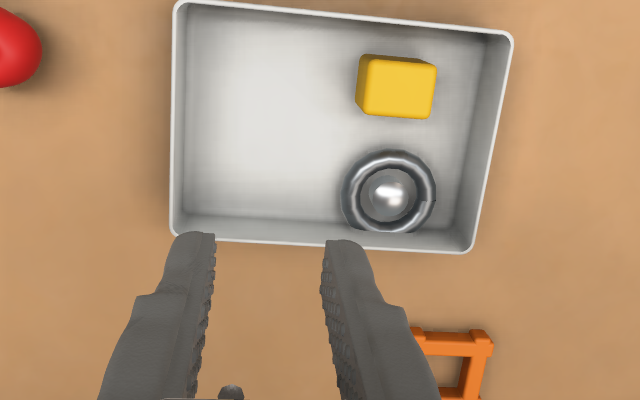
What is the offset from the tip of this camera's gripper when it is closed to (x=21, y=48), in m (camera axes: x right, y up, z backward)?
(-0.169, 0.111, -0.188)

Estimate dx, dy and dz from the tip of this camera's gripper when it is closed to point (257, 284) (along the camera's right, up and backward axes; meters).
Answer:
(-0.037, -0.051, -0.306)

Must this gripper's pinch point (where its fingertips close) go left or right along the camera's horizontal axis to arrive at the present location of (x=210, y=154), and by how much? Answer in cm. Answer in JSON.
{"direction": "left", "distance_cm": 6.7}

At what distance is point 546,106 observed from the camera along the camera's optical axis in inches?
17.50

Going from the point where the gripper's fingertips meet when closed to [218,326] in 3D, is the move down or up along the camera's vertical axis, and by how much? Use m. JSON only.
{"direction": "down", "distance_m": 0.088}

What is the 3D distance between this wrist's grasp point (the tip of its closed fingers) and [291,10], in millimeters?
234

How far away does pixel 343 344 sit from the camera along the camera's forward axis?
124 millimetres

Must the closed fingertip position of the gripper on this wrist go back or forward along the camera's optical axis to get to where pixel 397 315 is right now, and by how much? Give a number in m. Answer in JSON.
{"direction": "back", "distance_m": 0.040}

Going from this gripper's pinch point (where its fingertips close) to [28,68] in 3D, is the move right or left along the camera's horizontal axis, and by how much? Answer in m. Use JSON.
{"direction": "left", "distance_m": 0.170}

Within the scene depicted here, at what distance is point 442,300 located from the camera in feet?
1.619

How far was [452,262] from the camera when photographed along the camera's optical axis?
0.482m

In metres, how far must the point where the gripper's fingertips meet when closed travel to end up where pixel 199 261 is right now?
0.028

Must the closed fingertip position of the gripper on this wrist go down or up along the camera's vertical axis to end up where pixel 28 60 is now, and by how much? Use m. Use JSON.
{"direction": "up", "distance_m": 0.106}

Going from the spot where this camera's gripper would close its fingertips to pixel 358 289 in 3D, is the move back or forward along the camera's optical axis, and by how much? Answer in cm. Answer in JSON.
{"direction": "back", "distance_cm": 3.0}

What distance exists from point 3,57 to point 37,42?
26 millimetres

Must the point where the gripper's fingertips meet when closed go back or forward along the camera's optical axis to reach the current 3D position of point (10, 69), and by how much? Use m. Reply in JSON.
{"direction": "forward", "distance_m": 0.188}

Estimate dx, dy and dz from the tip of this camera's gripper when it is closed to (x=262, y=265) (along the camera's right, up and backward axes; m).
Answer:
(-0.032, -0.035, -0.301)

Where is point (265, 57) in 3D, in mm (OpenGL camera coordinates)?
(-39, 102, -411)

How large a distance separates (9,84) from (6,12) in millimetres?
44

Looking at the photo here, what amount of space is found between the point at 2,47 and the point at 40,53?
0.093ft
